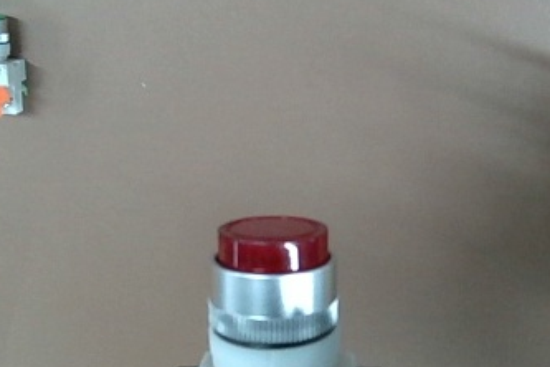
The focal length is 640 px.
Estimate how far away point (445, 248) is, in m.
0.477
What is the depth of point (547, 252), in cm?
47.9
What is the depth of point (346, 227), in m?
0.470
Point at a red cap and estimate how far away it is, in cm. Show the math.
Pixel: (263, 243)
Opposite edges: (218, 245), (327, 245)
Apparent size = 327 - 218 = 109 px
Real size ≈ 2.2 cm
Distance = focal length · real size / apparent size = 640 · 2.2 / 109 = 12.9 cm
